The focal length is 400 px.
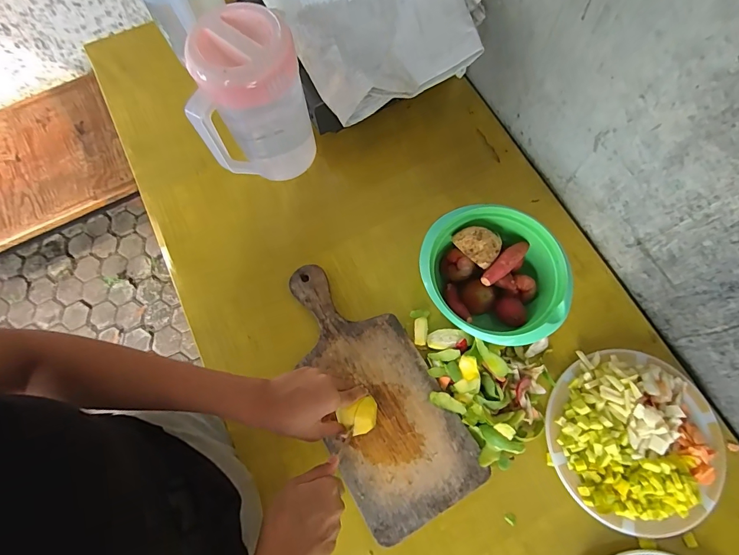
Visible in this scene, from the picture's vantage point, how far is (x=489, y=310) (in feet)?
1.83

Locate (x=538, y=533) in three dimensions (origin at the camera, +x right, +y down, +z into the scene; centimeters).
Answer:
(21.5, 32.4, 49.8)

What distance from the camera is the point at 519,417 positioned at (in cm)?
50.6

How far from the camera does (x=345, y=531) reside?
1.645 feet

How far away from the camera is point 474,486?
1.622 feet

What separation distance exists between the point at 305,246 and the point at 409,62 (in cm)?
31.0

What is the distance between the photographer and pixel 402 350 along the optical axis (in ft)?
1.80

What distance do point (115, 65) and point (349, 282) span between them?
0.60 metres

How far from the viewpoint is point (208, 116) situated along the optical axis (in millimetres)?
481

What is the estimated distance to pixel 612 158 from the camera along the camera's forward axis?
19.96 inches

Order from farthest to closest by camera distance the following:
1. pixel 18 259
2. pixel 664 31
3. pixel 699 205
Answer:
pixel 18 259 → pixel 699 205 → pixel 664 31

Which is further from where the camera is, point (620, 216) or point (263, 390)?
point (620, 216)

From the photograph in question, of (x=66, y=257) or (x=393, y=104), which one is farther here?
(x=66, y=257)

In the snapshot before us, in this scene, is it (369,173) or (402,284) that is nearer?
(402,284)

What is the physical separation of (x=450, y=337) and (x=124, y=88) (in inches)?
28.93

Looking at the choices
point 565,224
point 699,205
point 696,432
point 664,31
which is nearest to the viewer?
point 664,31

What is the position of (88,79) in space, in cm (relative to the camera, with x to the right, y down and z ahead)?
(-71.8, -50.7, 102.7)

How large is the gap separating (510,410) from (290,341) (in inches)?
12.56

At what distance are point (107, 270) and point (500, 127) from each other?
1434 millimetres

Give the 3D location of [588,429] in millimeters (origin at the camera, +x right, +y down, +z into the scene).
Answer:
(275, 190, 490)

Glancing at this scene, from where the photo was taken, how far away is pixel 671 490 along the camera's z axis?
0.47 metres

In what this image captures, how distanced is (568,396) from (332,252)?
0.39 meters

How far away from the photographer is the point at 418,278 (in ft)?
1.94
